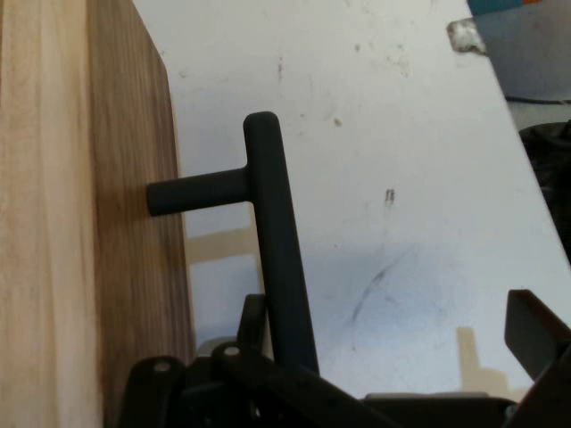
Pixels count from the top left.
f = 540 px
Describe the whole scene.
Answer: A wooden object with a black bar handle on its side is at the left, over a white surface with scuffs and dark marks. Black gripper parts reach in along the bottom and right edges. Pieces of tan tape are on the white surface, and something black and shiny is at the far right.
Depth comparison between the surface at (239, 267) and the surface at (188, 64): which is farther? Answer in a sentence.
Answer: Between the surface at (239, 267) and the surface at (188, 64), the one lying at greater depth is the surface at (188, 64).
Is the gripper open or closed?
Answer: It's open.
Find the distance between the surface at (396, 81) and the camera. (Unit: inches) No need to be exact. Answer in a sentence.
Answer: As far as I can tell, the surface at (396, 81) is 11 inches from the camera.
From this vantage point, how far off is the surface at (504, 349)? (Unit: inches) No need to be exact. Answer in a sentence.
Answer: Looking through the camera, the surface at (504, 349) is about 9 inches away.
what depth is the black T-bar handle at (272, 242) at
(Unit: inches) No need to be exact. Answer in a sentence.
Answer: The distance between the lens and the black T-bar handle at (272, 242) is 7 inches.
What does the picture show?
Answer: A robot gripper's view of a black bar handle on the side of a wooden object, above a scuffed white surface.
